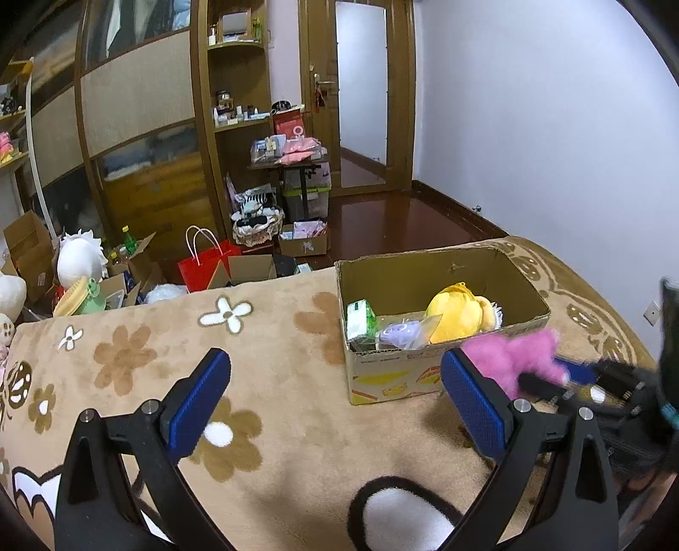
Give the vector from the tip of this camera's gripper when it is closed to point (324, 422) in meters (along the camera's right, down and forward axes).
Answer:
(-0.013, 0.130, 0.134)

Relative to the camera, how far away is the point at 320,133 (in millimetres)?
1680

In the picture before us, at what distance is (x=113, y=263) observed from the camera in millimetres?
846

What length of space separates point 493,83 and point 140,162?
2035 millimetres

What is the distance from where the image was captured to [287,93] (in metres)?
1.435

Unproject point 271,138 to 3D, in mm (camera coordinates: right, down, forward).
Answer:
(-316, -683, 1132)

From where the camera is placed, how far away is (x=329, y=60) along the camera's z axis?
1.376m

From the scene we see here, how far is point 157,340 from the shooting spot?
359 millimetres

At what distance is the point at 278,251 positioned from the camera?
4.255 feet

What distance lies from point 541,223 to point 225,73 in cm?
188.3

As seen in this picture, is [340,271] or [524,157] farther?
[524,157]

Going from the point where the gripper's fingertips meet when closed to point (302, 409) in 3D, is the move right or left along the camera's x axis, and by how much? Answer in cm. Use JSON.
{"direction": "left", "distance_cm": 3.9}

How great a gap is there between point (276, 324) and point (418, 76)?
7.231ft

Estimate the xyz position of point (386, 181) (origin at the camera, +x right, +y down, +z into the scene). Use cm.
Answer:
(42.7, -81.2, 209.6)

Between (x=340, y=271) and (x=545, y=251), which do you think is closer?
(x=340, y=271)

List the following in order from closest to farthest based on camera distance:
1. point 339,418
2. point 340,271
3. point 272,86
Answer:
1. point 339,418
2. point 340,271
3. point 272,86

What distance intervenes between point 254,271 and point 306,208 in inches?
23.82

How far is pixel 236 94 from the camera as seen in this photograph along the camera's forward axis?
1.088 m

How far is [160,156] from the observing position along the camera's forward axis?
1.020 meters

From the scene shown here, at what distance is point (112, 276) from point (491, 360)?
3.637ft

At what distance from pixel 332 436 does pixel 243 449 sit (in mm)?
102

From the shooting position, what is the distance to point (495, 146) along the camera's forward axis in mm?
1224

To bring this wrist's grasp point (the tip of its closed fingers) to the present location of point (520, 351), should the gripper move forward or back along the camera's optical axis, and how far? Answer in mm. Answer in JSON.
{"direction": "forward", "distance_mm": 39}

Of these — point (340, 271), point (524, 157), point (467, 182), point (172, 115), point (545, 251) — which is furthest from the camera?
point (467, 182)

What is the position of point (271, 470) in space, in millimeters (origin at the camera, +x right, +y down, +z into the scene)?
(-69, 205, 216)

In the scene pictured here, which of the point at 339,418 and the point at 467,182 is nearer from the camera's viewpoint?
the point at 339,418

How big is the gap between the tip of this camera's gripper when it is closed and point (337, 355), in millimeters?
222
